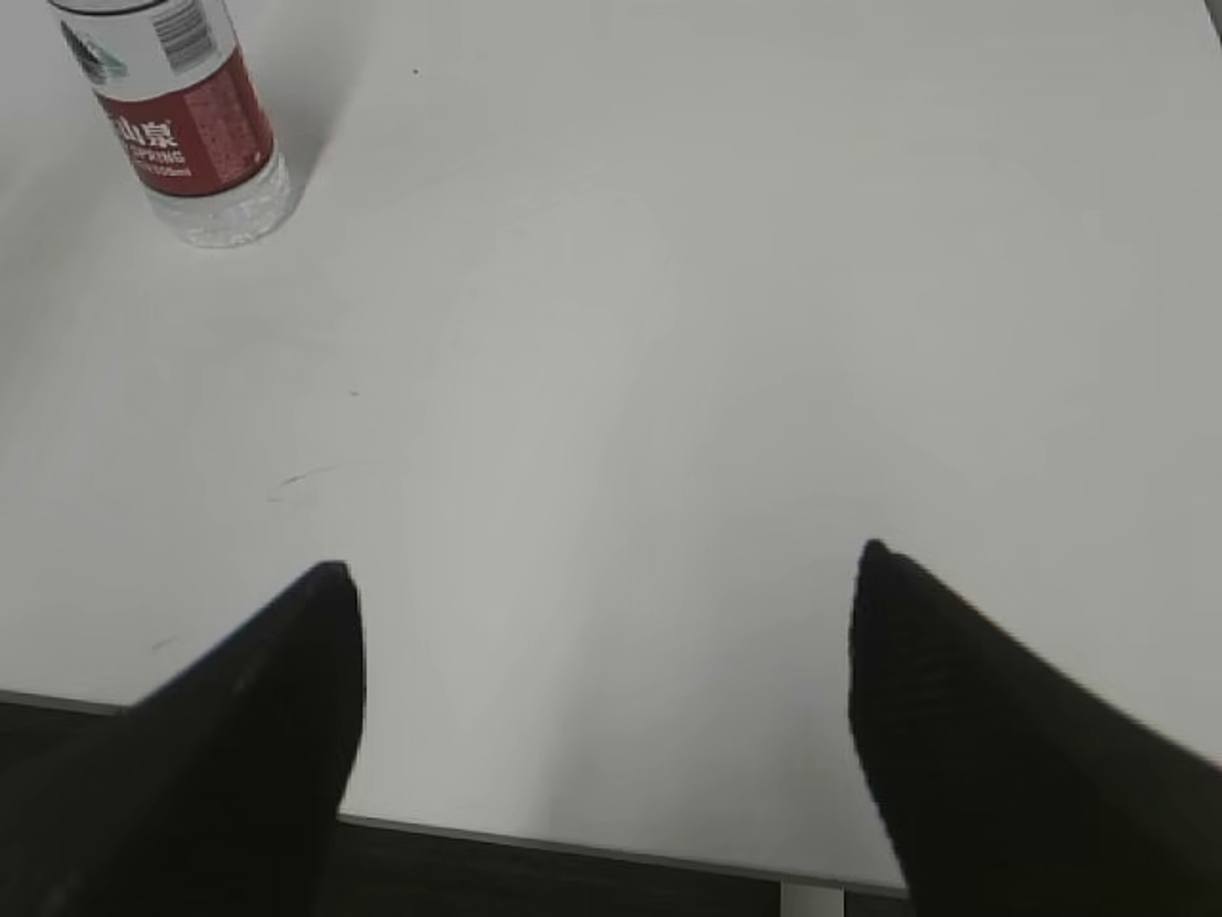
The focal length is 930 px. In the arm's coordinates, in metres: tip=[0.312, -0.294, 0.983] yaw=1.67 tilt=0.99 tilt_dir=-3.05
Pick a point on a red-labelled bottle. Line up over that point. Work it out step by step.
Red-labelled bottle: at (182, 115)
Spot straight below the gripper: (591, 866)
Error right in the image ≈ -0.162 m
Error up in the image ≈ 0.268 m
Image right, in the arm's axes = (cos(yaw), sin(yaw)) = (cos(1.67), sin(1.67)) = (-0.099, 0.995)
Image up, in the arm's axes = (-sin(yaw), cos(yaw)) = (-0.995, -0.099)
Move = error right * image right + error up * image up = -0.162 * (-0.099, 0.995) + 0.268 * (-0.995, -0.099) = (-0.251, -0.188) m
Goal = tip + move = (0.312, -0.294) + (-0.251, -0.188) = (0.061, -0.482) m
Length of the move = sqrt((-0.251)^2 + (-0.188)^2) = 0.314 m
Lined up already (within 0.02 m)? 0.314 >= 0.02, so no
